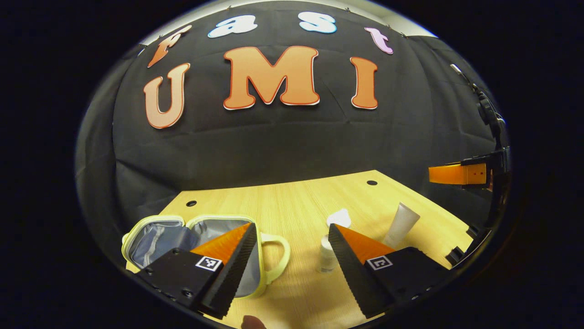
Which is nearest the camera out of the white tube at pixel x=401, y=223 and the wooden table at pixel x=292, y=201?
Answer:
the white tube
Say the depth of the spot at pixel x=356, y=237. In meters, please. No need to be exact.
Answer:
about 0.11 m
How far from the camera would you say the spot at pixel x=371, y=161 is in meters? No need to be exact.
Answer:
about 0.74 m
